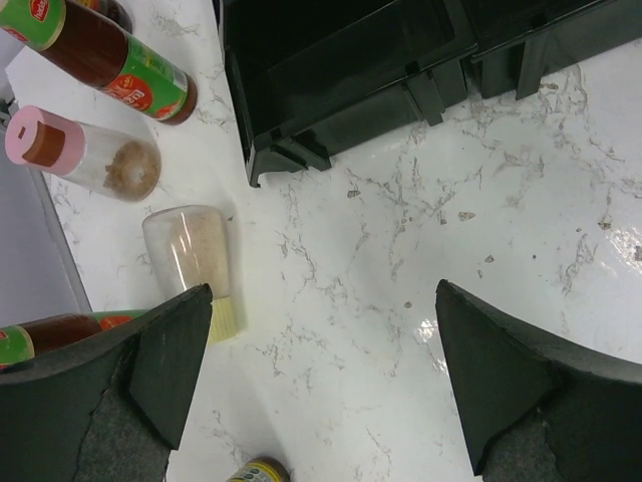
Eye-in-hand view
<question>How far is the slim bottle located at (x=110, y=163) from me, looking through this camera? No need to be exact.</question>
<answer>Roughly 13 inches from the viewpoint.</answer>
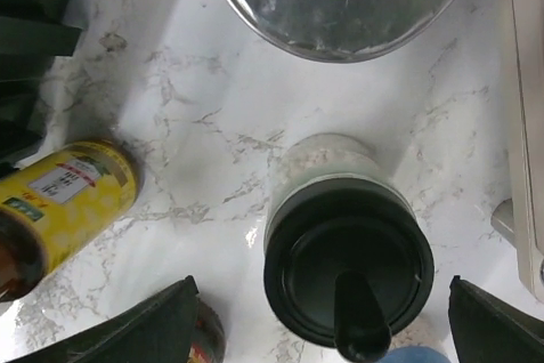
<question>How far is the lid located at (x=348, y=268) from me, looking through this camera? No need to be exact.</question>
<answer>Roughly 6 inches from the viewpoint.</answer>
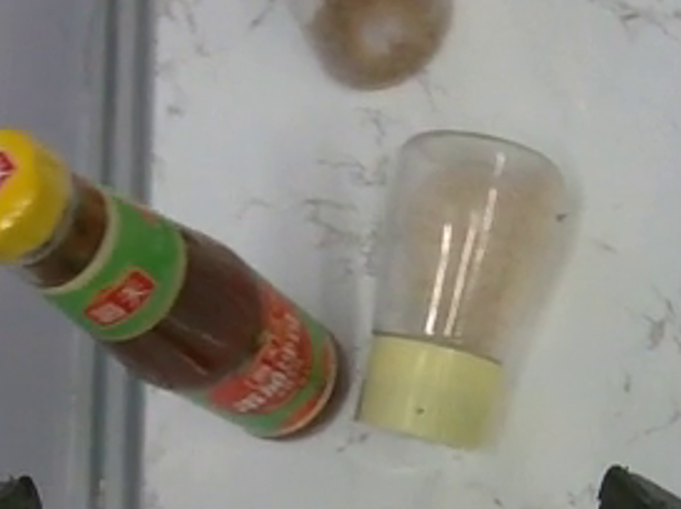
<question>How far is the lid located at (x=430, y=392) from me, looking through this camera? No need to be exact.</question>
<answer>Roughly 13 inches from the viewpoint.</answer>
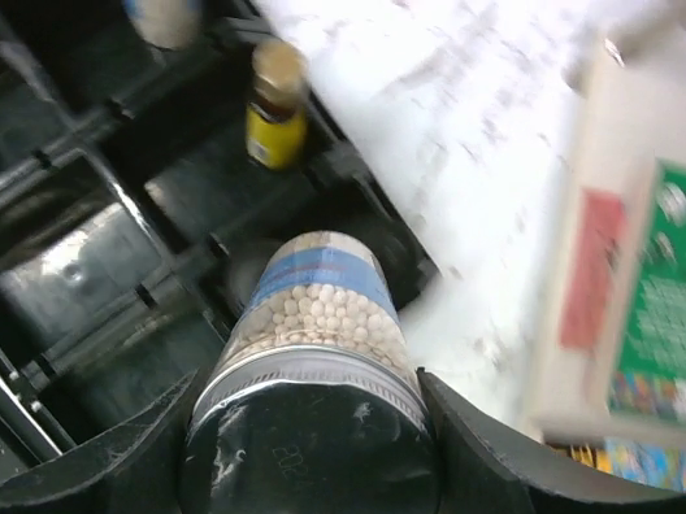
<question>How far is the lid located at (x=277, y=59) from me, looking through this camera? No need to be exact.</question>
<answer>Roughly 12 inches from the viewpoint.</answer>
